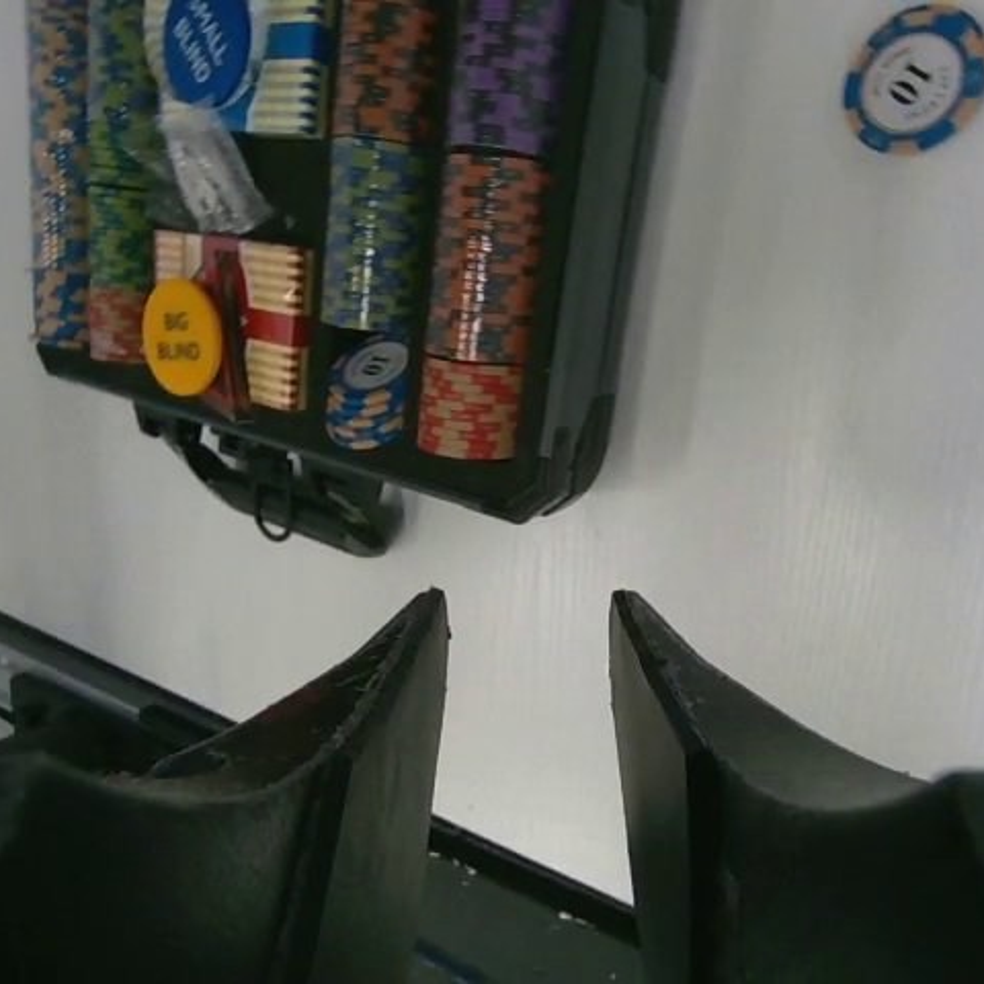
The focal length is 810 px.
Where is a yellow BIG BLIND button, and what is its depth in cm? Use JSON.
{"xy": [183, 322], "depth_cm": 33.3}
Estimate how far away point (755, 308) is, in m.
0.285
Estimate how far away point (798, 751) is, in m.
0.078
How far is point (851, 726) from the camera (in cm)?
29.1
